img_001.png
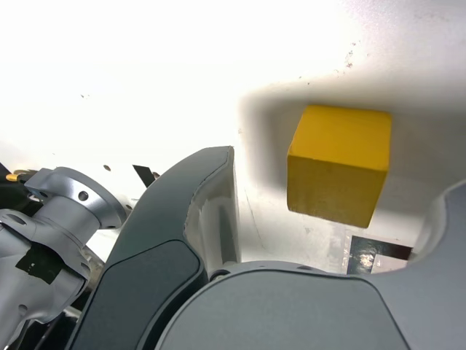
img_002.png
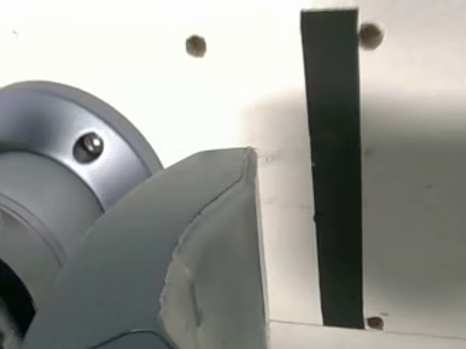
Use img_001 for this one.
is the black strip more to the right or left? Left
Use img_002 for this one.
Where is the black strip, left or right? Right
